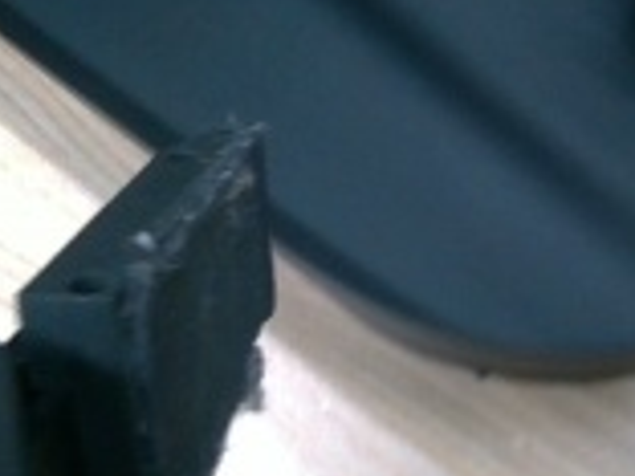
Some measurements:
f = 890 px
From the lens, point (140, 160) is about 218 mm away.
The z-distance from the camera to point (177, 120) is 221 mm.
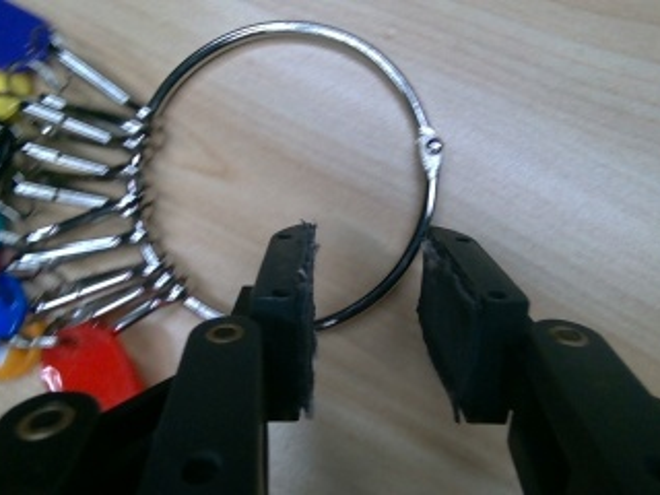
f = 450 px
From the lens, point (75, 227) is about 128 mm away.
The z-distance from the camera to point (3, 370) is 124 mm.
